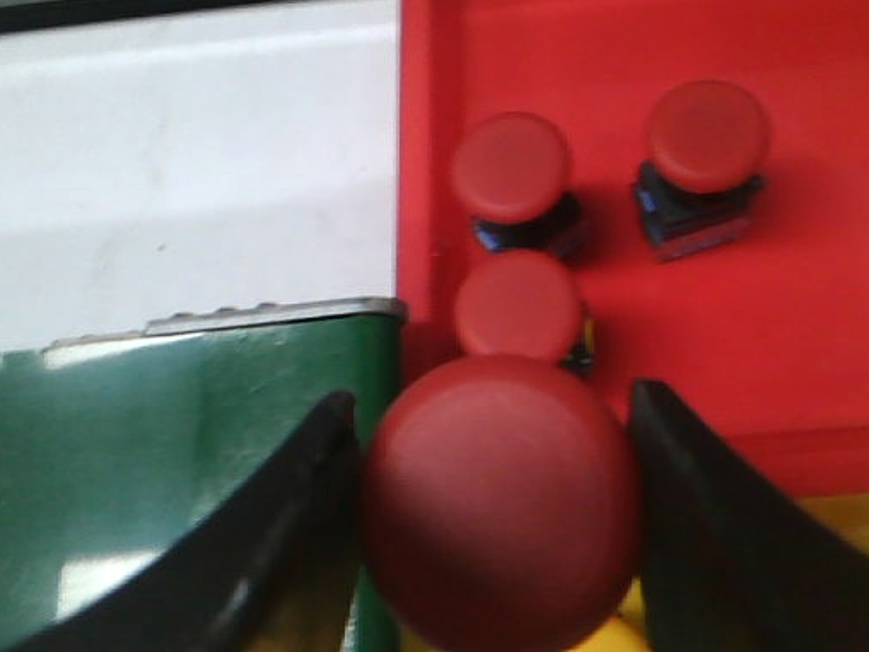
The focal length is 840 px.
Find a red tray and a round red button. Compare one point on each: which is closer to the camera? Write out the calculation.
Red tray: at (856, 343), depth ≈ 30.2 cm
Round red button: at (511, 166), depth ≈ 26.4 cm
Compare the depths: 26.4 < 30.2
Answer: round red button
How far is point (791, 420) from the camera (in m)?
0.293
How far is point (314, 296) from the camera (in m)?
0.337
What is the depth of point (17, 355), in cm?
26.8
